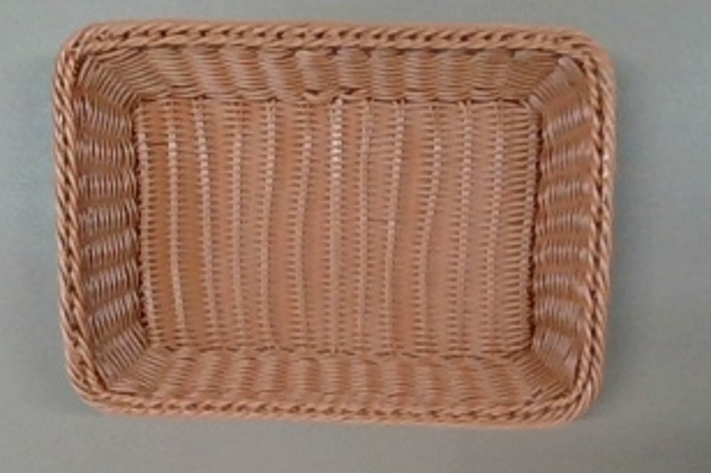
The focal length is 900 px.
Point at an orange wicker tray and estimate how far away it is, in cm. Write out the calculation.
Location: (333, 222)
Edges: (59, 219), (610, 226)
Size in the image = sqrt((610 - 59)**2 + (226 - 219)**2) = 551 px
Real size ~ 34.4 cm
Distance = focal length * real size / size in the image = 900 * 34.4 / 551 = 56.2 cm
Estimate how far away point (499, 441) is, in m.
0.64
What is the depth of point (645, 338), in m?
0.62
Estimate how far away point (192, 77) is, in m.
0.58
